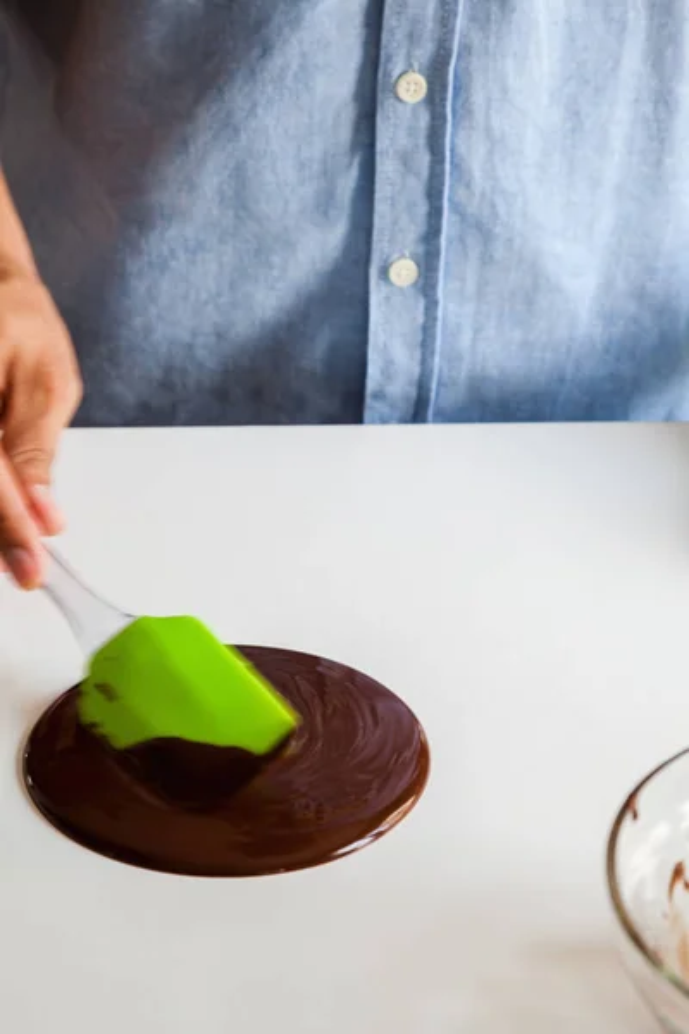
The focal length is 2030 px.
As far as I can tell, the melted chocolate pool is 846 mm from the camera.
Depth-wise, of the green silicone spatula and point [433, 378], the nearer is the green silicone spatula.
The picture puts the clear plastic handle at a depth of 933 mm.
